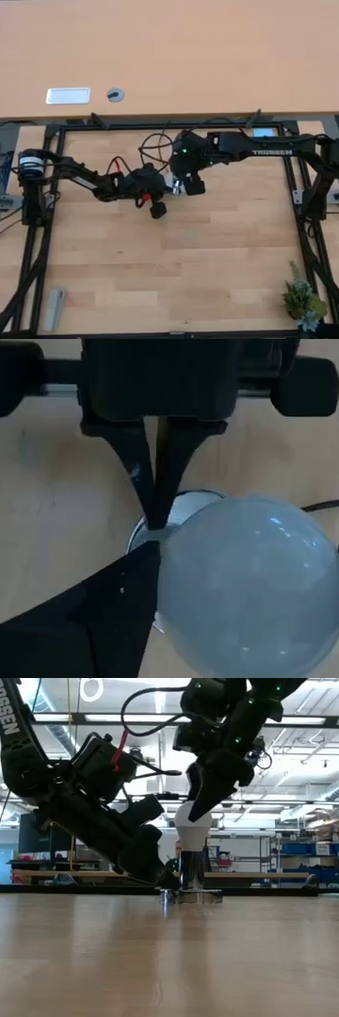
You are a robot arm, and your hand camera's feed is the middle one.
Give the straight-line distance between the white frosted lightbulb seen at [250, 581] and the tool tip. Give it in cm.
roughly 1.7 centimeters
